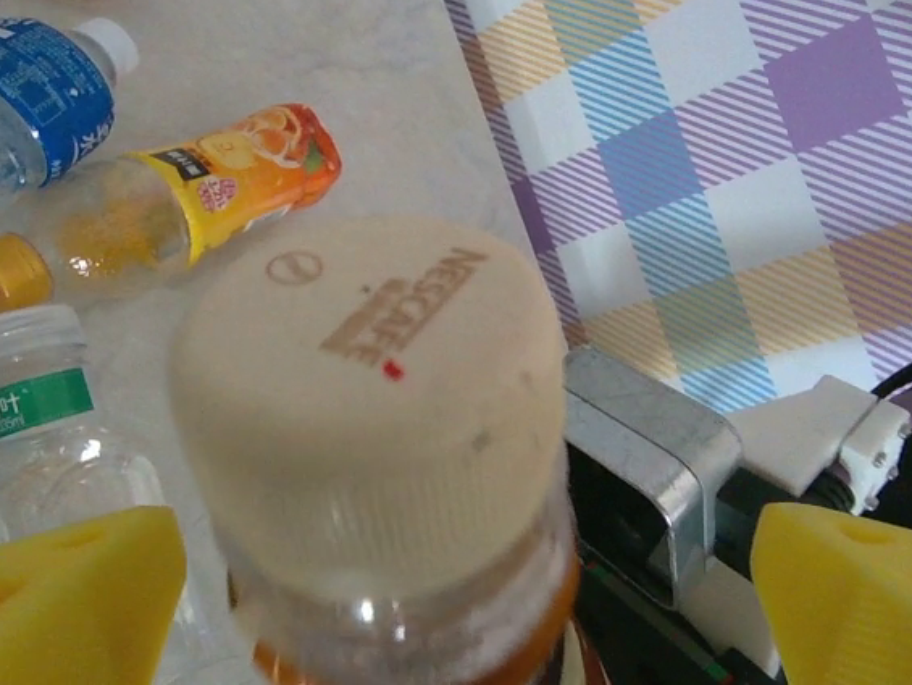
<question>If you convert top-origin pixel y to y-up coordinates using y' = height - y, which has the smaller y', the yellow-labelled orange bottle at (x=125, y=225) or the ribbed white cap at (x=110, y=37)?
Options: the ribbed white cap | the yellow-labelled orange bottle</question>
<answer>the yellow-labelled orange bottle</answer>
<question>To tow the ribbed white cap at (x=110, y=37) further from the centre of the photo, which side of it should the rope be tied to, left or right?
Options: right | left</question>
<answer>left</answer>
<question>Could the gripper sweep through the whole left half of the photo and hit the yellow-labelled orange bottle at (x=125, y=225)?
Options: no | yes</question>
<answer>yes</answer>
